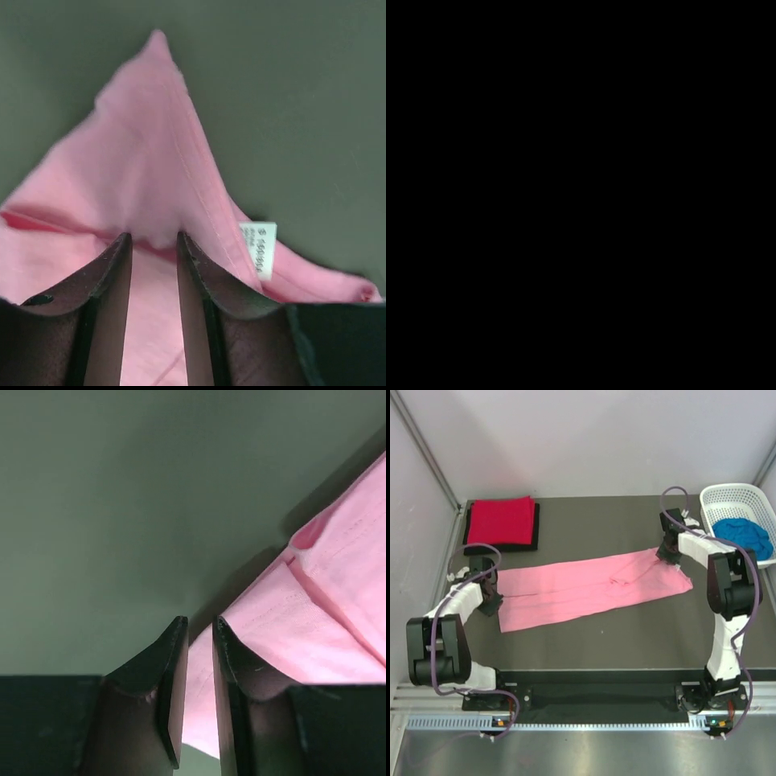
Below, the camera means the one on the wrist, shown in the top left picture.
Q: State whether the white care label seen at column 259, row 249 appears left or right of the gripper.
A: right
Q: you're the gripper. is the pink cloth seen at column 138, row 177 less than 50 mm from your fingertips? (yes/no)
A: Yes.
